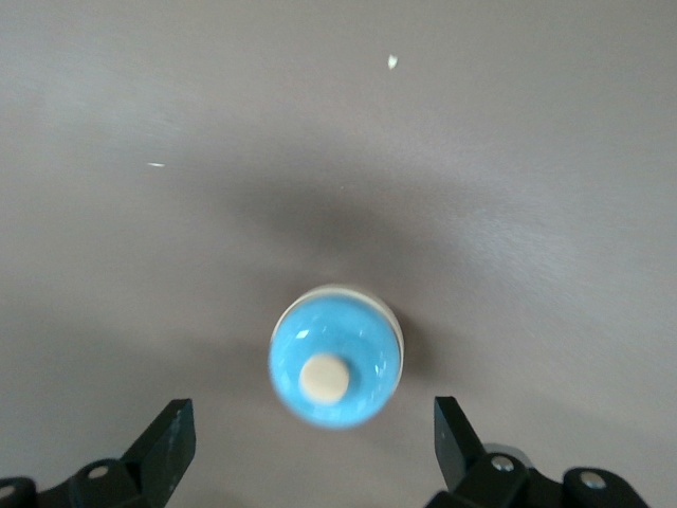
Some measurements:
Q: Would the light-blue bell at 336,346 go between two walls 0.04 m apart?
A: no
